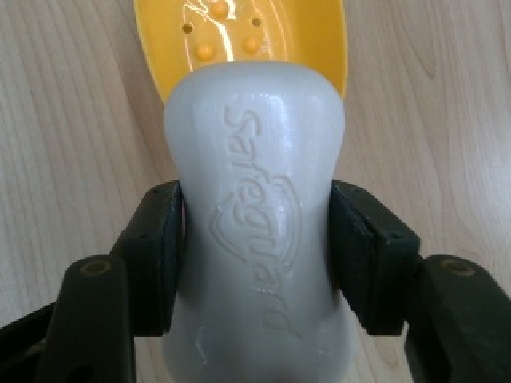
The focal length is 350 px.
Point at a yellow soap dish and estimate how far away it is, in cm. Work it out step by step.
Location: (240, 40)
Opposite edges: (144, 51), (347, 51)
Size in the image = 347 - 144 = 203 px
Physical size ≈ 8.0 cm
Distance from the camera = focal length × physical size / size in the image = 350 × 8.0 / 203 = 13.8 cm
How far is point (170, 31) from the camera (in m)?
0.14
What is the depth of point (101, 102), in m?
0.17
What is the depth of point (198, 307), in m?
0.08
